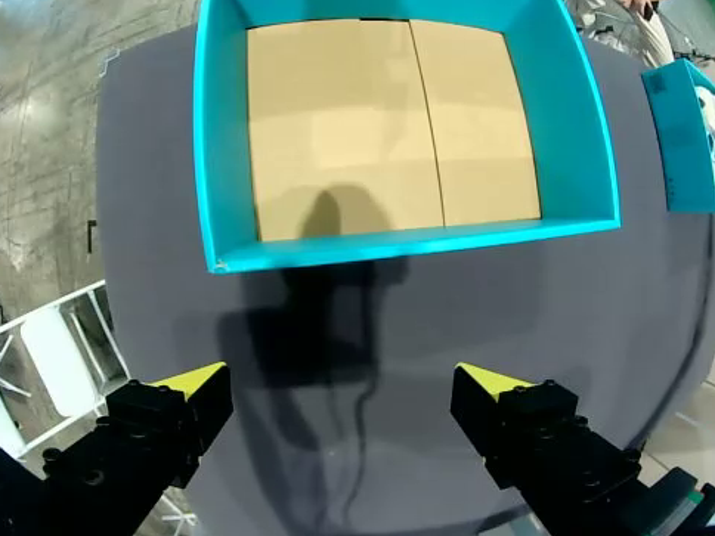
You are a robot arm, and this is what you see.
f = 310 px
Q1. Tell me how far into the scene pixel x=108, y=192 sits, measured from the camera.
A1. Estimated at 0.311 metres.

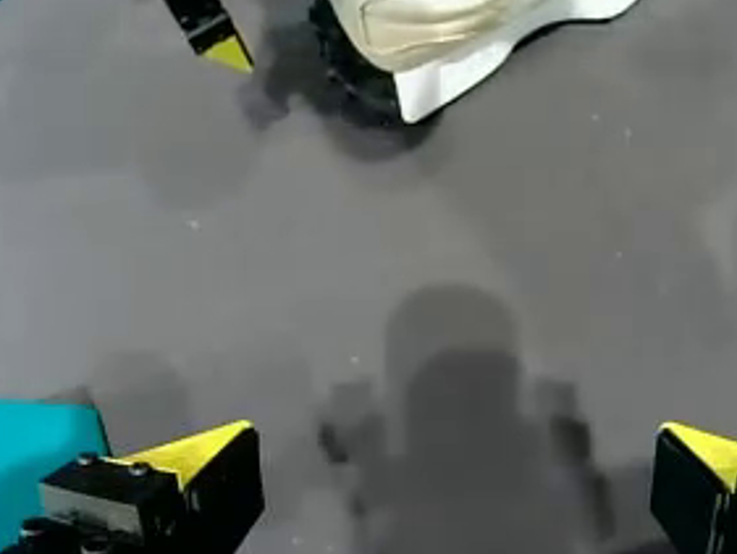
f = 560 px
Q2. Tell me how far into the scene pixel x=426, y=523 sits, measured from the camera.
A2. Estimated at 0.270 metres.

